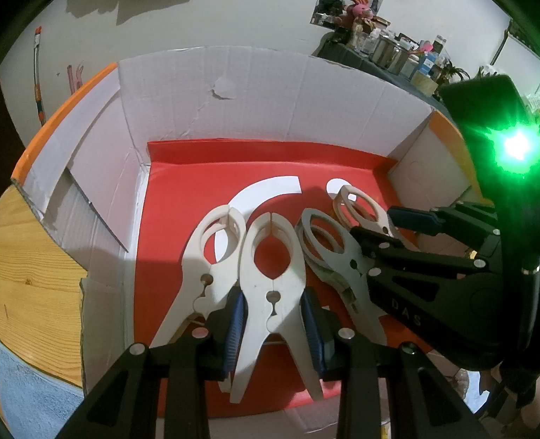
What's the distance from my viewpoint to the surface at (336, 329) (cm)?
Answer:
7.7
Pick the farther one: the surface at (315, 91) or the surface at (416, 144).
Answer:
surface at (416, 144)
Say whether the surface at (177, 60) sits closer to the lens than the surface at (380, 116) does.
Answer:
Yep.
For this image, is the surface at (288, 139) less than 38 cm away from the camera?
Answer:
Yep.
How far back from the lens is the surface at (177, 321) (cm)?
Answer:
9.8
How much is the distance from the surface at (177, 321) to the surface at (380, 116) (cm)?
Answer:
22.2
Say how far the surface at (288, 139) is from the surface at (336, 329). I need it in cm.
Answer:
15.1
